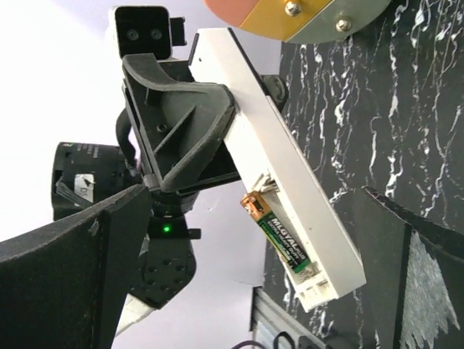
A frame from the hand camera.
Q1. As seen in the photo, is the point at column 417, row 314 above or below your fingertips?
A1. Below.

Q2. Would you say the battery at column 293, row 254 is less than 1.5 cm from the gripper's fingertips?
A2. No.

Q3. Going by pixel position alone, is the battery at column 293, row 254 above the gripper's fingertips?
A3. No.

